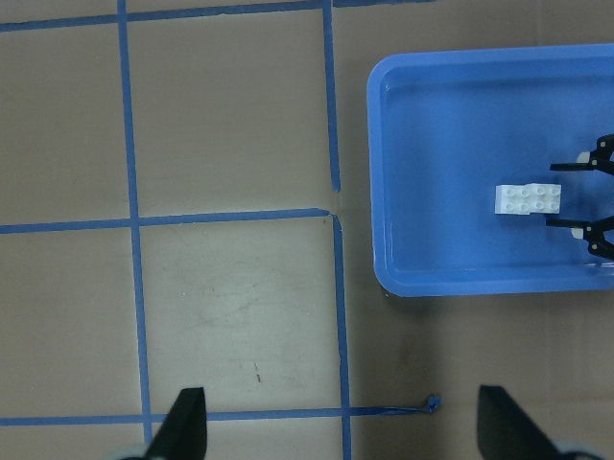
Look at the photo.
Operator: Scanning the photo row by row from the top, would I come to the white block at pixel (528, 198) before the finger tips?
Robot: yes
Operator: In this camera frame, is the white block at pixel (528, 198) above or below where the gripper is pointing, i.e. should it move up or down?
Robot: up
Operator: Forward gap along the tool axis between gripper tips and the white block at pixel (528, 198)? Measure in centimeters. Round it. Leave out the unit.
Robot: 34
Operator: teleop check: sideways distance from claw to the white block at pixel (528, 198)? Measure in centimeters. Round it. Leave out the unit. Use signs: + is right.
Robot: 23
